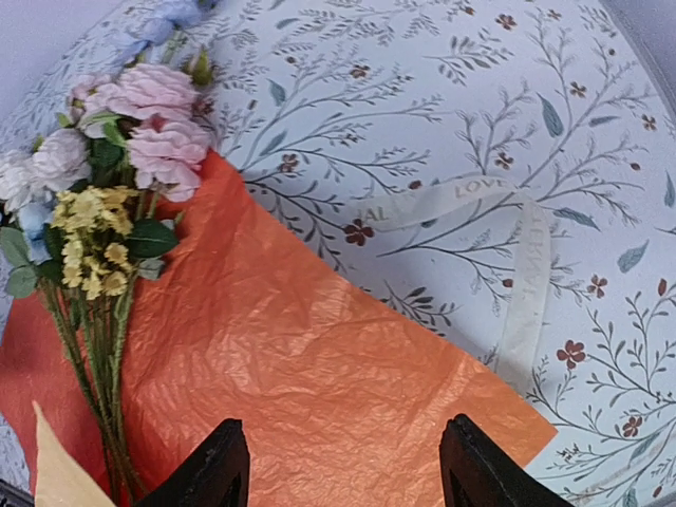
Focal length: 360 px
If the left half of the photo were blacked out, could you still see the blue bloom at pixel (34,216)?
no
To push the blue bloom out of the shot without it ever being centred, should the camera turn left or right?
right
